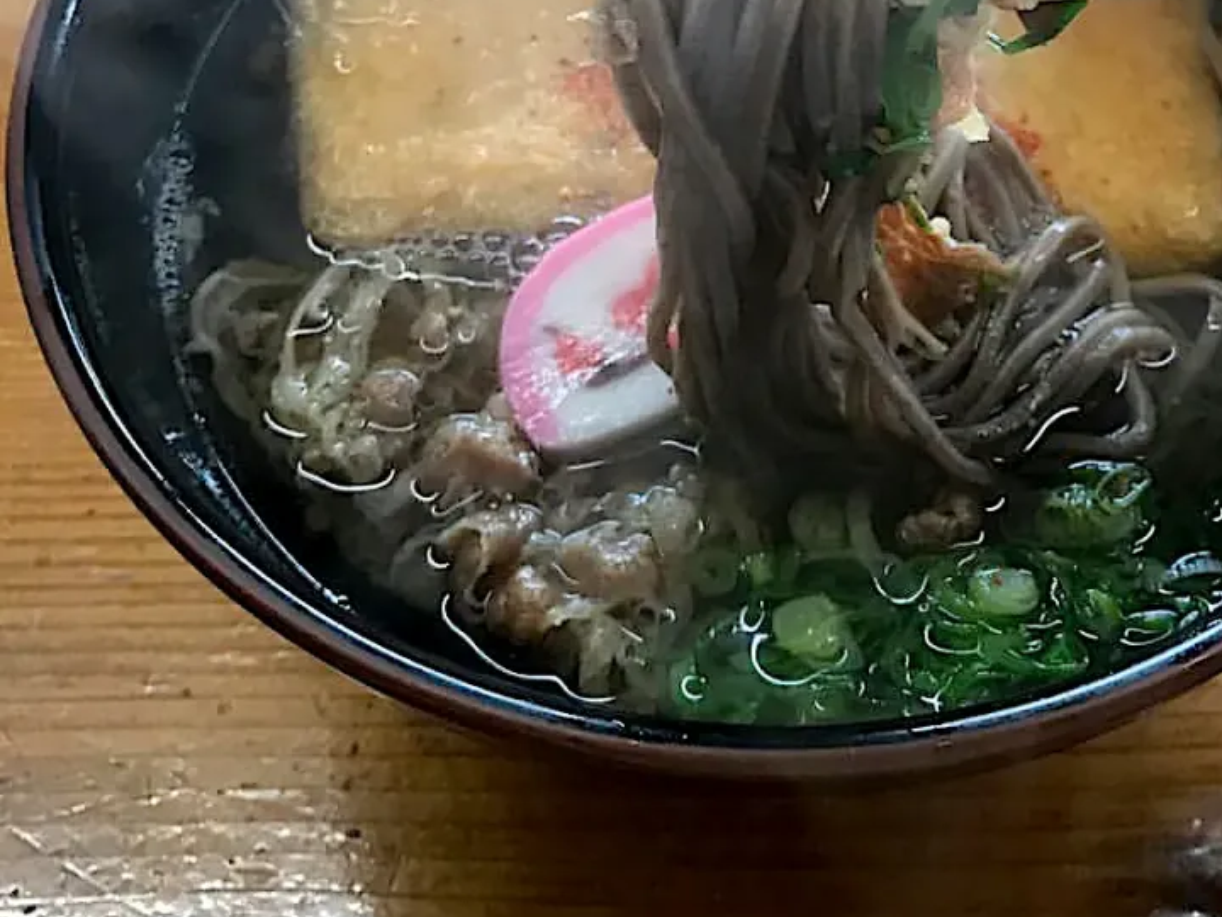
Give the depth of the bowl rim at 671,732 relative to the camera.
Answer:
Roughly 27.6 cm.
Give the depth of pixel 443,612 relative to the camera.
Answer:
Roughly 32.8 cm.
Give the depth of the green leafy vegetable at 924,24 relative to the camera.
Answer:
Roughly 28.8 cm.
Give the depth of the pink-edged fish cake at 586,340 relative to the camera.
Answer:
Roughly 34.9 cm.
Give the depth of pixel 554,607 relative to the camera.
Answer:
Roughly 32.3 cm.
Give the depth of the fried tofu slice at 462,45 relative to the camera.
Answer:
Roughly 37.7 cm.
